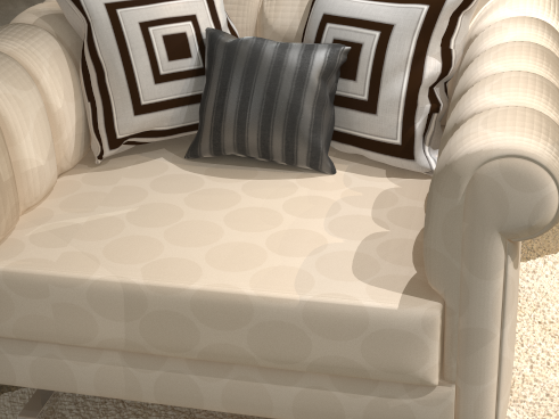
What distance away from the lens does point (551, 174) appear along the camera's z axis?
1.04m

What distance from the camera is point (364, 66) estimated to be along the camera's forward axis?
1.40 meters

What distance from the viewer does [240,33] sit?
1.59 metres

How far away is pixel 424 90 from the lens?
1.39m

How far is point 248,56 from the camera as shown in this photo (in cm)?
141

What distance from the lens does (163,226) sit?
4.29 feet

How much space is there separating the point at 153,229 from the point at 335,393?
0.31 m

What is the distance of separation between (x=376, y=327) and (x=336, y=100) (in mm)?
402

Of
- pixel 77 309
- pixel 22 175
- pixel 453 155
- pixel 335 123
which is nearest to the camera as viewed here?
pixel 453 155

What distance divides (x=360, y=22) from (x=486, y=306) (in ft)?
1.60

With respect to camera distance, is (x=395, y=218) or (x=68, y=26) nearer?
(x=395, y=218)

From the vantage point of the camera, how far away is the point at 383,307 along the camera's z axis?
1.14 m

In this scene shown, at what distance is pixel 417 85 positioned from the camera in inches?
54.4

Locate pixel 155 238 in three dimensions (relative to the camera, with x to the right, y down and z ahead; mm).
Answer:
(-157, 36, 1283)

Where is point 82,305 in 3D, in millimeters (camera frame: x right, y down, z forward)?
(-241, 117, 1242)

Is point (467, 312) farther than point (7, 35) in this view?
No

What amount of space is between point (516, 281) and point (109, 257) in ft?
1.61

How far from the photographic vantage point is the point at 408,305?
1138 mm

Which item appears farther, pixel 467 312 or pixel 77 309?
pixel 77 309

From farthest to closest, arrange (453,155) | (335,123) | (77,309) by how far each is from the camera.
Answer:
(335,123)
(77,309)
(453,155)

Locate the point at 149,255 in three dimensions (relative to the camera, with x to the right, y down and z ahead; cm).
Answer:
(-16, 6, 125)

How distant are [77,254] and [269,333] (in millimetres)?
265

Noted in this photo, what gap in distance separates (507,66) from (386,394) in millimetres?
426
